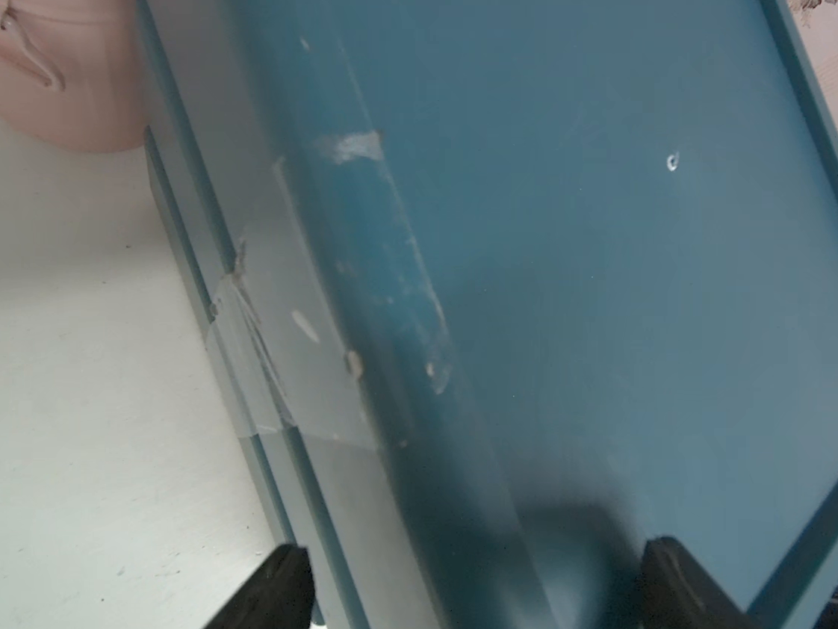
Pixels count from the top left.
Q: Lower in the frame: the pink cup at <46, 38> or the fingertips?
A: The fingertips are lower in the frame.
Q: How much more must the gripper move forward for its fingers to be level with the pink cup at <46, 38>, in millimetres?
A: Approximately 131 millimetres.
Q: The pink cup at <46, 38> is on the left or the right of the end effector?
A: Should be left.
